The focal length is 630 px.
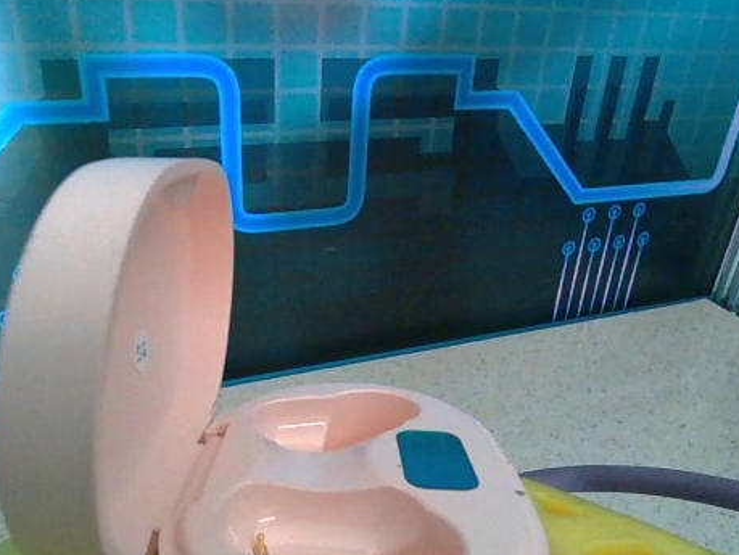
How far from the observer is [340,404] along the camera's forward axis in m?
0.090

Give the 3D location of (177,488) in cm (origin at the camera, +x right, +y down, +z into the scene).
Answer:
(-2.1, 2.3, 6.8)

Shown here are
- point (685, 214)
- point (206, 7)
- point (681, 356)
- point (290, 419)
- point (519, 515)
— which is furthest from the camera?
point (685, 214)

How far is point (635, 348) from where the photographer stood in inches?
27.75

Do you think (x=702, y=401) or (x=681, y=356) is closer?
(x=702, y=401)

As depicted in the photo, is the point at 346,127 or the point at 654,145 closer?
the point at 346,127

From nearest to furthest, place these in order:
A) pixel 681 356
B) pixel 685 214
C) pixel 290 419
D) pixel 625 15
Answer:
1. pixel 290 419
2. pixel 625 15
3. pixel 681 356
4. pixel 685 214

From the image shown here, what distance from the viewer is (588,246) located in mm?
736

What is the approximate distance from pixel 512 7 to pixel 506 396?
360 millimetres

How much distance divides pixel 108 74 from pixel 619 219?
0.563 metres

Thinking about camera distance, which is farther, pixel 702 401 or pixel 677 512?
pixel 702 401

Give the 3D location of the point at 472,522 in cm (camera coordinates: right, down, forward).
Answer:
(1.0, 2.4, 6.1)

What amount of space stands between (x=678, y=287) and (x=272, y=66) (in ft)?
1.994

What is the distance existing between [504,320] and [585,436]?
0.199 metres

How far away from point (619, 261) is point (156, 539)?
77.6 cm

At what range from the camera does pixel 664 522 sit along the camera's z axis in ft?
1.569

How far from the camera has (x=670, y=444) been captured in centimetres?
56.0

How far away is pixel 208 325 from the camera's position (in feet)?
0.308

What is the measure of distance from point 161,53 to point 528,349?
466 mm

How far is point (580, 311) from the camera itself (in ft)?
2.554

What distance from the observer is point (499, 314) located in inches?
28.65

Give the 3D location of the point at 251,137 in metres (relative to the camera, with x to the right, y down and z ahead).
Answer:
(-0.099, -0.118, 0.525)

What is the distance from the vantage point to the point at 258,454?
0.240ft
